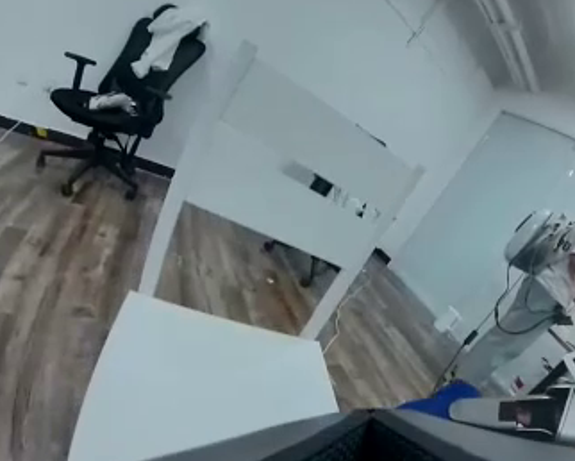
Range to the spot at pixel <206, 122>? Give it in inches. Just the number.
15.5
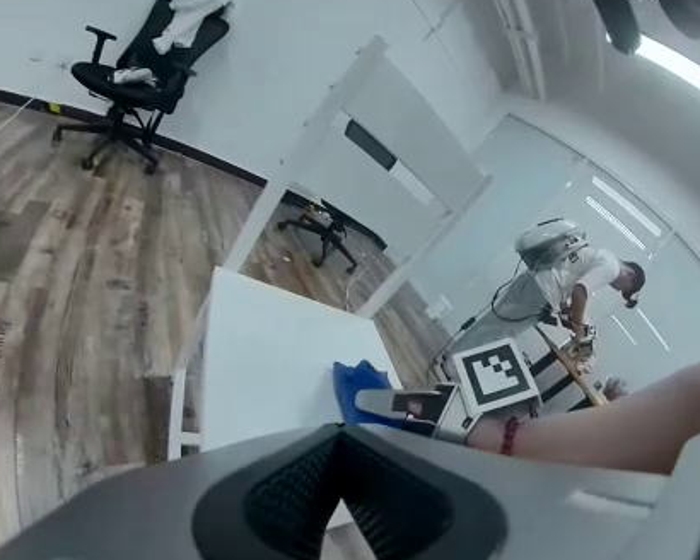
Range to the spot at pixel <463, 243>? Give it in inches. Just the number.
110.3
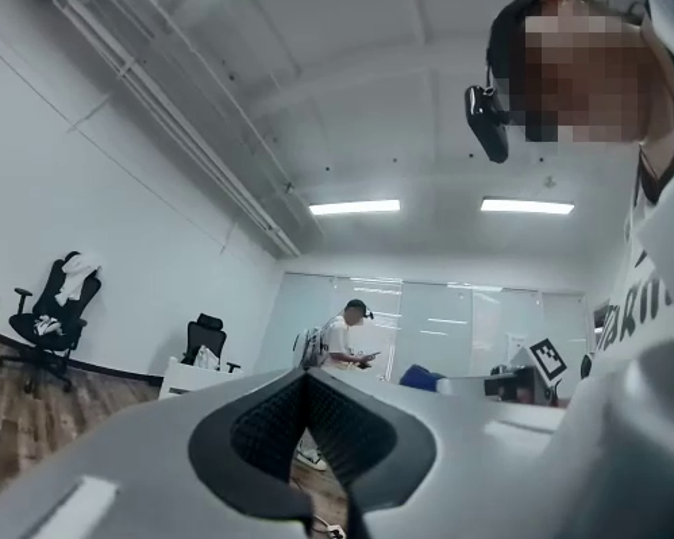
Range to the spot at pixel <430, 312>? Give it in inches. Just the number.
116.9
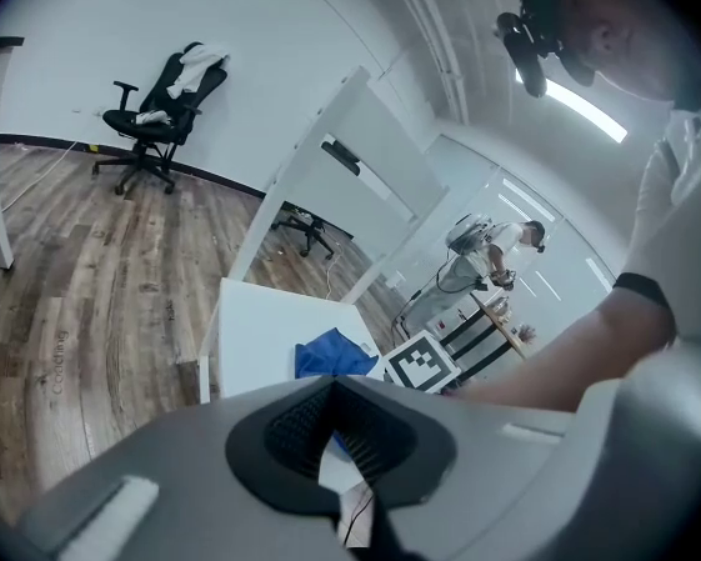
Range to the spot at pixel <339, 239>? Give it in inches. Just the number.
111.9
